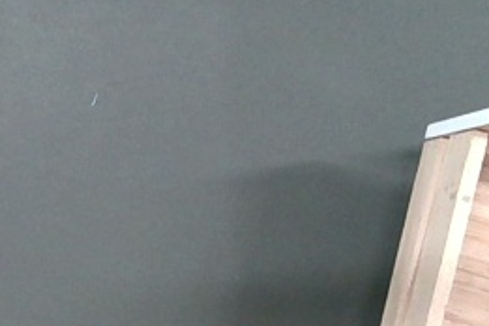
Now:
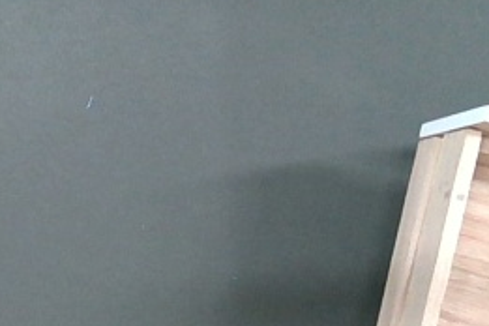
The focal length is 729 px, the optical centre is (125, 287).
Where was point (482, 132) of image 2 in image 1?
[488, 133]
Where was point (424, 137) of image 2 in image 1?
[429, 138]
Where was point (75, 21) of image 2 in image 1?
[81, 18]
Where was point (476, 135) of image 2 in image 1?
[483, 137]
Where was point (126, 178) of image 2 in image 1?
[130, 177]
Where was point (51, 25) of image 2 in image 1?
[57, 22]
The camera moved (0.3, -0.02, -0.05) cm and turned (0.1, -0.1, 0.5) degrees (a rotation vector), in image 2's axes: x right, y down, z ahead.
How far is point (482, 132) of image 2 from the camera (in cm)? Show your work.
Match in image 1: (488, 133)
Lens distortion: small
Without the rotation = (488, 133) rotated by (-0.1, 0.1, -0.5) degrees = (488, 131)
Disparity in x = 488 - 482 = 6 px, too small to triangulate
Estimated depth ~ 38.5 cm
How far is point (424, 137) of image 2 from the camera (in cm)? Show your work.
Match in image 1: (429, 138)
Lens distortion: small
Without the rotation = (429, 138) rotated by (-0.1, 0.1, -0.5) degrees = (429, 137)
Disparity in x = 429 - 424 = 5 px, too small to triangulate
Estimated depth ~ 44.2 cm
